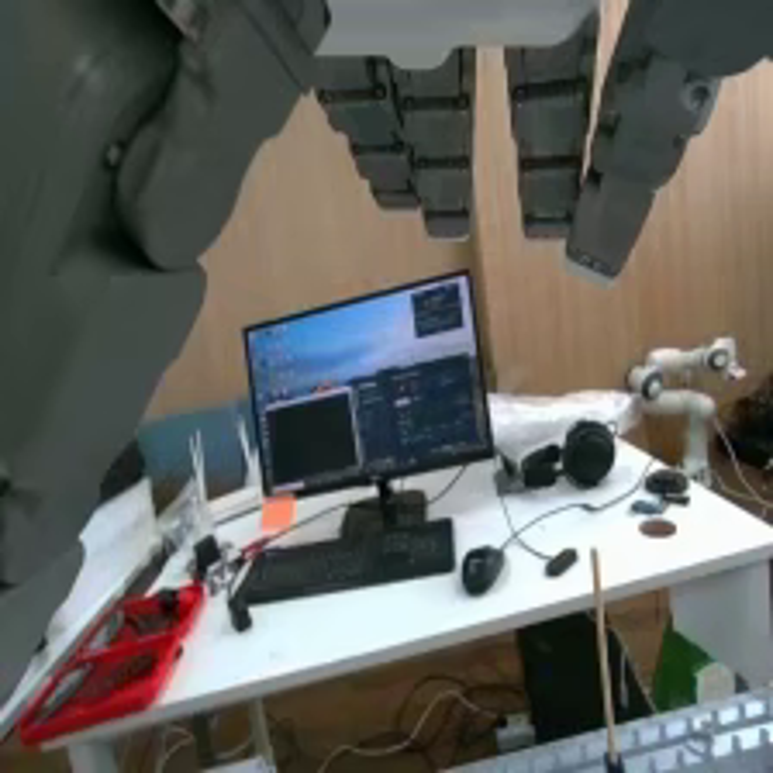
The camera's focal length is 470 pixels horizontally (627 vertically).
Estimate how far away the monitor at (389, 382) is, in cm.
108.2
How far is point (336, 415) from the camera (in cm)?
109.3
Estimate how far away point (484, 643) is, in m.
1.88
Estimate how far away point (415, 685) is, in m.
1.78
